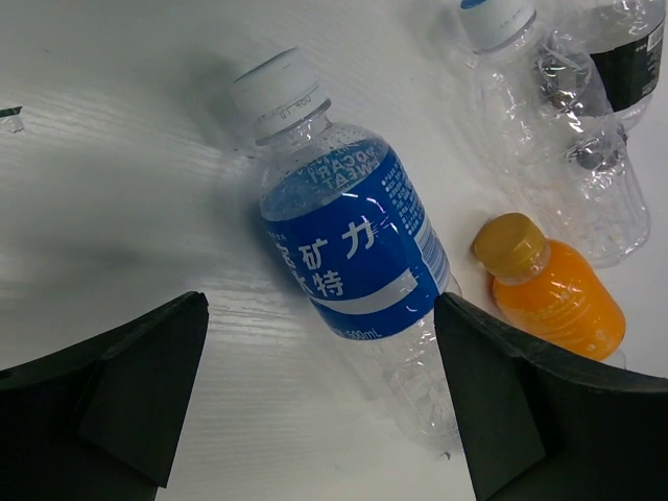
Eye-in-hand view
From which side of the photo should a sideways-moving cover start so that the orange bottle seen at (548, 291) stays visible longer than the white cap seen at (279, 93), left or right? Left
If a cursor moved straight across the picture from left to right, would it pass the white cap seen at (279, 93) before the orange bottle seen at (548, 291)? Yes
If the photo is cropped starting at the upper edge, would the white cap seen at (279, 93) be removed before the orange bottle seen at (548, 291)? Yes
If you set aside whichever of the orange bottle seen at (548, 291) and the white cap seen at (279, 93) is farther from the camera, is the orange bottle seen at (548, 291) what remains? No
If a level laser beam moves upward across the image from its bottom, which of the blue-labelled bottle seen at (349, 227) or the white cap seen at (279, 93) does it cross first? The blue-labelled bottle
